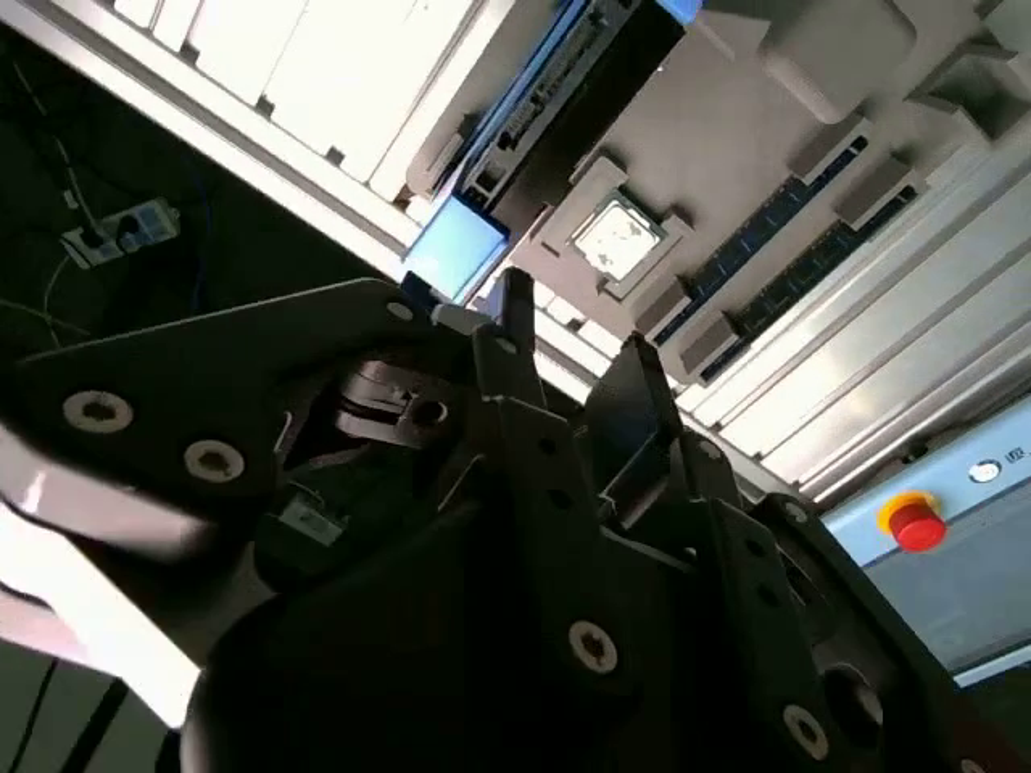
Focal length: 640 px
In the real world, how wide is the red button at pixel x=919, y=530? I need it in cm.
3.2 centimetres

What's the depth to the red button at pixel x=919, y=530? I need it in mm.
388 millimetres

